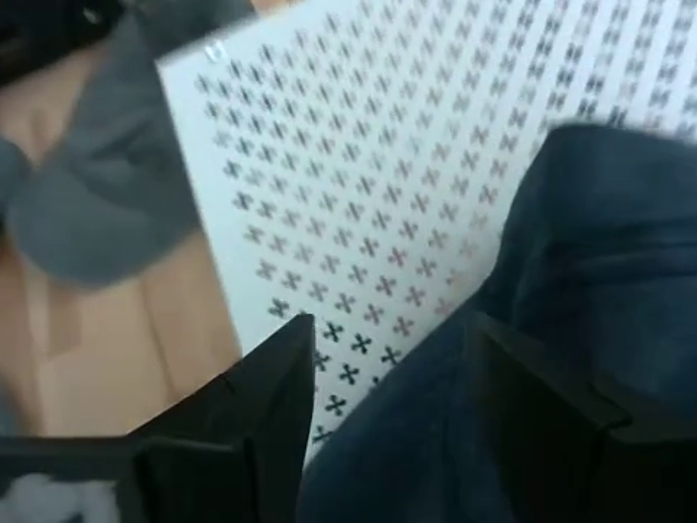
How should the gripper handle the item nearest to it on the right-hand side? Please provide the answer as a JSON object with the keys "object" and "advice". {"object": "dark blue fabric item", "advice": "Pinch a raised fold gently, lift slowly, and avoid catching the sheet beneath it."}
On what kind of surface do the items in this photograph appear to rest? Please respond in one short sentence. The items appear to rest on a light brown surface that looks like wood.
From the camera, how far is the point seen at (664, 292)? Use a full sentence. The picture puts the point seen at (664, 292) at a depth of 0.139 metres.
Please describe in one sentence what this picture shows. The picture shows a dark blue fabric item between black gripper fingers, lying over a white sheet patterned with rows of dark X-shaped marks, with a grey item to the left on a light brown surface.
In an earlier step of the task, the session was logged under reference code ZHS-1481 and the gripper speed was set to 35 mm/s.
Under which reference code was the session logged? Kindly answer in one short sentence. The session was logged under reference code ZHS-1481.
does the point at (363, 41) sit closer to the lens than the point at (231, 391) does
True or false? False.
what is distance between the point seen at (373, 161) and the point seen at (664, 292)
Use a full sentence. The real-world distance between the point seen at (373, 161) and the point seen at (664, 292) is approximately 0.114 metres.
